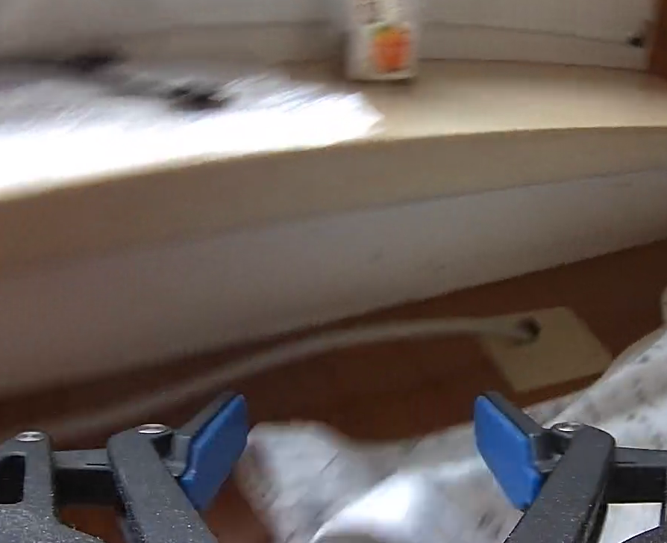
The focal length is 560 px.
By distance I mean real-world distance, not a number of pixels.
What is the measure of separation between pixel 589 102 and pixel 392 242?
0.481 ft

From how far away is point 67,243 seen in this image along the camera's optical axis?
0.567 ft

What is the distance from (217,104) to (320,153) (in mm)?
61

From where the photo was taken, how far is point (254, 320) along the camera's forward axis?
273mm

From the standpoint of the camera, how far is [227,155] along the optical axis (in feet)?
0.607

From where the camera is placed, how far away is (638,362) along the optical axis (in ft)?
0.803

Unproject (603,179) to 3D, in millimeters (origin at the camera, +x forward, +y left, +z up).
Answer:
(332, -175, 60)

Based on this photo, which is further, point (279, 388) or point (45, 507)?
point (279, 388)

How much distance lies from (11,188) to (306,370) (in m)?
0.157

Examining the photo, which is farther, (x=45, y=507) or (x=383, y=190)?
(x=383, y=190)

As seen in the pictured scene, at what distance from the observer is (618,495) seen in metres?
0.091

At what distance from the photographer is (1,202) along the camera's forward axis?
0.156 meters

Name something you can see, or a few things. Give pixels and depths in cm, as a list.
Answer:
- wooden table (410, 385): 26.1 cm
- small jar (384, 6): 25.9 cm

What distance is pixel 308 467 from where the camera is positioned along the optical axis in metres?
0.210

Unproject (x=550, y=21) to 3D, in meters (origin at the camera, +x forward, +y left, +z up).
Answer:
(0.369, -0.160, 0.188)

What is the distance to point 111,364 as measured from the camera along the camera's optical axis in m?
0.247

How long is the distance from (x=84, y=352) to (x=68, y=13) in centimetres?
17.0

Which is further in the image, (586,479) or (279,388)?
(279,388)
